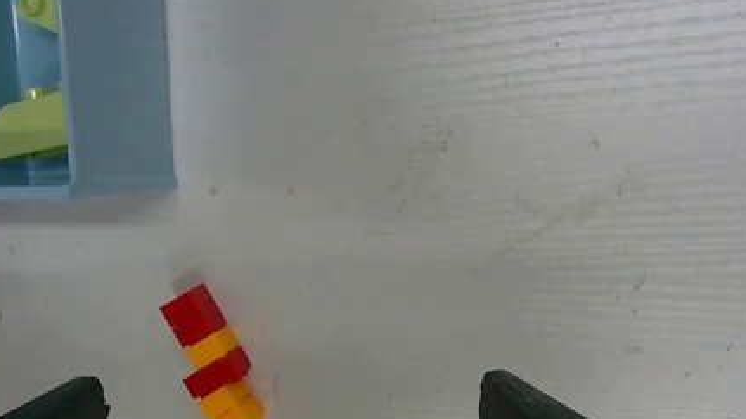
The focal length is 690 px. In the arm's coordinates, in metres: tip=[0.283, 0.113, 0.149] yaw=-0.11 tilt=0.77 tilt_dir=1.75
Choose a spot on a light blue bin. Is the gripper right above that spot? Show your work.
Light blue bin: at (109, 37)
Going straight down, the gripper lands at: (390, 305)
Gap right in the image ≈ -0.087 m
Gap up in the image ≈ 0.097 m
Image right, in the arm's axes = (cos(yaw), sin(yaw)) = (cos(-0.11), sin(-0.11)) = (0.994, -0.110)
Image up, in the arm's axes = (-sin(yaw), cos(yaw)) = (0.110, 0.994)
Move = gap right × image right + gap up × image up = -0.087 × (0.994, -0.110) + 0.097 × (0.110, 0.994) = (-0.076, 0.106) m
Goal = tip + move = (0.283, 0.113) + (-0.076, 0.106) = (0.207, 0.219) m
Distance to move = √((-0.076)² + 0.106²) = 0.130 m
Lined up (within 0.02 m)? 0.130 ≥ 0.02, so no
